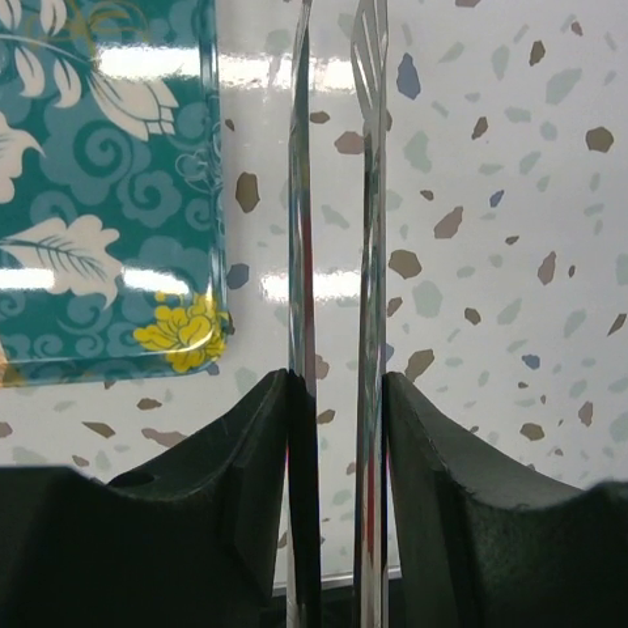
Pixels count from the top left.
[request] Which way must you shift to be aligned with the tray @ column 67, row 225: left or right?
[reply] Left.
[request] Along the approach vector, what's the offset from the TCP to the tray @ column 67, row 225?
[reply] Around 11.6 cm.
